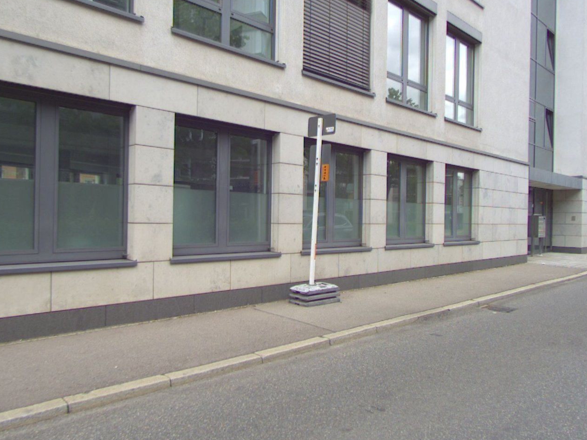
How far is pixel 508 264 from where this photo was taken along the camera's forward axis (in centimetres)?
1491

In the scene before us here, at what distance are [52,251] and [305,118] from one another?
4788 millimetres

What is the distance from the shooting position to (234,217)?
24.3 feet

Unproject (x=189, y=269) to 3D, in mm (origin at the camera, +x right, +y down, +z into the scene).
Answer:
(-1498, 684, 6486)

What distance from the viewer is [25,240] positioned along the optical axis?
16.6 feet

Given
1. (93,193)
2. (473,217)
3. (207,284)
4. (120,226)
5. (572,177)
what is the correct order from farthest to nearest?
1. (572,177)
2. (473,217)
3. (207,284)
4. (120,226)
5. (93,193)

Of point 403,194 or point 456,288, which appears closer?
point 456,288

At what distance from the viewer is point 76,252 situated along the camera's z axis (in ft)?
18.0

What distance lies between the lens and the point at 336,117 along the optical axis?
7637mm

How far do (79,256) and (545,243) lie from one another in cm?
2118

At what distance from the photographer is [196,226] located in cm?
691

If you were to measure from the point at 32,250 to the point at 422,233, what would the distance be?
9.27 meters

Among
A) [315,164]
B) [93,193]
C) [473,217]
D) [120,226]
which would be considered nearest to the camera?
[93,193]

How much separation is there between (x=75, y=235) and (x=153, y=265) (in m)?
1.08

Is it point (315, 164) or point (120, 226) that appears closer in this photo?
point (120, 226)

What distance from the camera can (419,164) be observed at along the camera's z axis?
1200cm

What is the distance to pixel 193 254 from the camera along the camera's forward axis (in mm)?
6644

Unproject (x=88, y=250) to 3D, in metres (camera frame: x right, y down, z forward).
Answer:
(-2.59, 0.38, 5.58)

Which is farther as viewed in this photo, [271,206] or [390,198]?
[390,198]

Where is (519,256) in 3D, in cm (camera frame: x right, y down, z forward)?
(732, 116, 1604)

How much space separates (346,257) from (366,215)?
119 cm

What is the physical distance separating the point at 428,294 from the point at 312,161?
11.4 ft

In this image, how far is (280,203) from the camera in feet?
25.8
